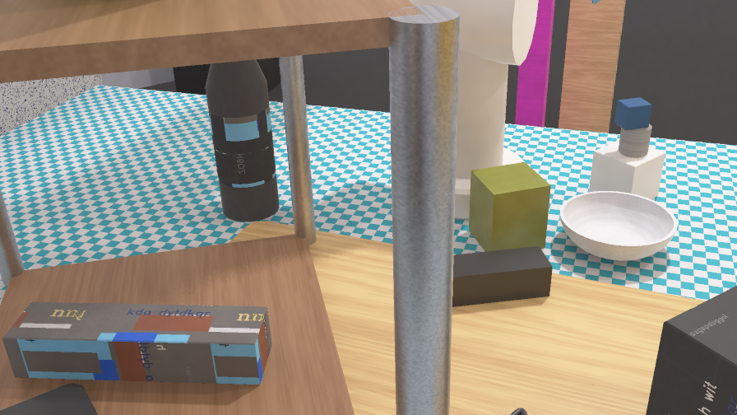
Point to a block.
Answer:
[632,114]

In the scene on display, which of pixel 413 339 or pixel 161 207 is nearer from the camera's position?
pixel 413 339

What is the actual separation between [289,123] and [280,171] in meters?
0.217

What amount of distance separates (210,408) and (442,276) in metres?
0.328

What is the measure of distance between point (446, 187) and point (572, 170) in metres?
0.658

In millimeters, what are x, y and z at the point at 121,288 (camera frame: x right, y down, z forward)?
(-216, 71, 656)

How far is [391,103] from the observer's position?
0.225 m

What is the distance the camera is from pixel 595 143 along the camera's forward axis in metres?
0.919

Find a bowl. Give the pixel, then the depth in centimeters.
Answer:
[618, 224], 73.4 centimeters

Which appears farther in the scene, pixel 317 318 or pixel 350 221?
pixel 350 221

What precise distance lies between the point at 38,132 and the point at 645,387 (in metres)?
0.828

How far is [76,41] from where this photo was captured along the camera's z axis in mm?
201

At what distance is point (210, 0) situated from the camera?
23.8cm

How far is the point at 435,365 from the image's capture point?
0.264m

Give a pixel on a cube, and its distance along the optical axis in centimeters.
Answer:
(627,171), 75.5 centimeters

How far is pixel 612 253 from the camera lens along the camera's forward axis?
66.1cm

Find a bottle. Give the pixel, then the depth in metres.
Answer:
(243, 140), 0.732 metres

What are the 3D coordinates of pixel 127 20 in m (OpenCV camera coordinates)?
(-0.070, -0.054, 0.218)

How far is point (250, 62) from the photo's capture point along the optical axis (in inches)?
28.11

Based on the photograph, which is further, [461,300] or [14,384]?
[461,300]

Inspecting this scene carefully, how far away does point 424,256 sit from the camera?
0.791ft
